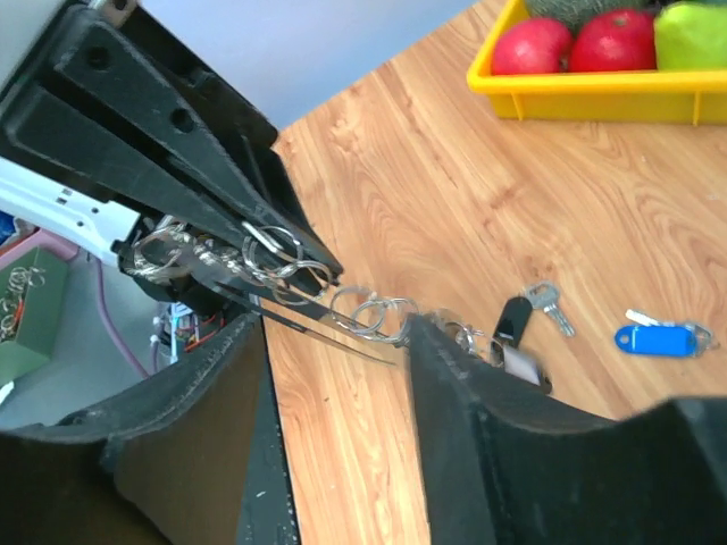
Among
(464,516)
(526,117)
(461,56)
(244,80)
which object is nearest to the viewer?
(464,516)

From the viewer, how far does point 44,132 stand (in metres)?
0.155

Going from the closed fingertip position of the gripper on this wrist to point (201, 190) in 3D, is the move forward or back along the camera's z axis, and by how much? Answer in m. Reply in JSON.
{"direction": "forward", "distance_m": 0.031}

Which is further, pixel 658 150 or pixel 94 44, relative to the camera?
pixel 658 150

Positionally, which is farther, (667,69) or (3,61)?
(667,69)

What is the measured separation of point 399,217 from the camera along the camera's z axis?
52.4 cm

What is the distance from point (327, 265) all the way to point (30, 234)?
2.690ft

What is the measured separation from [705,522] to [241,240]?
0.543 feet

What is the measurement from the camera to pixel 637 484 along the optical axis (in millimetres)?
41

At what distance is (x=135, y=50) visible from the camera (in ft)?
0.515

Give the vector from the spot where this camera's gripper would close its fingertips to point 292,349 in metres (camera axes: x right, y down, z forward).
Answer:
(-0.059, 0.061, 0.349)

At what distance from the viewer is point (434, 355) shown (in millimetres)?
107

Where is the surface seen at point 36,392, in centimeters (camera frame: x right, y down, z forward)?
(-46.2, 17.0, 65.9)

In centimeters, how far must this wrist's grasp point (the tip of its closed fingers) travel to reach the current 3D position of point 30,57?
13.5

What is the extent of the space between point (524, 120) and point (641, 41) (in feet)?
0.403

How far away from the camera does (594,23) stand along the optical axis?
0.441 meters

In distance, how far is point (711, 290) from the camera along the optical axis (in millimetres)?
356

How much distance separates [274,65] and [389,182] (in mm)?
281

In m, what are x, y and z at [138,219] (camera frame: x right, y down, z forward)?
(-0.216, -0.051, 0.453)

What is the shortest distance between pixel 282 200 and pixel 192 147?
51mm

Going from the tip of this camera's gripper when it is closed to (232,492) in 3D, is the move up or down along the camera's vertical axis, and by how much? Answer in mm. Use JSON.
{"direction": "down", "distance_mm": 30}

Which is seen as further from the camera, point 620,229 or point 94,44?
point 620,229

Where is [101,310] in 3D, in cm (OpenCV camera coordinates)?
(-37.8, 5.5, 68.1)

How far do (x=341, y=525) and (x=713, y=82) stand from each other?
43.7cm

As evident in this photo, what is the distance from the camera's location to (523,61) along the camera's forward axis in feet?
1.525

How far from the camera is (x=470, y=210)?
1.594ft

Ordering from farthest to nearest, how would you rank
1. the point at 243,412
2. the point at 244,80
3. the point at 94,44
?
1. the point at 244,80
2. the point at 94,44
3. the point at 243,412
